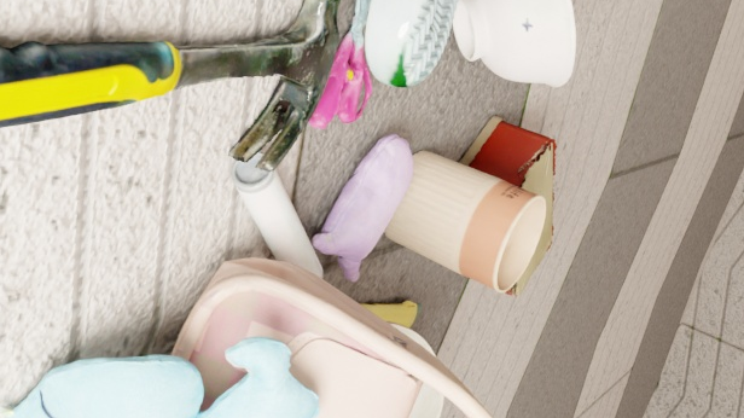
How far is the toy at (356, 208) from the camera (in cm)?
79.7
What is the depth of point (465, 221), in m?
0.850
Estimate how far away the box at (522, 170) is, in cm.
102.9
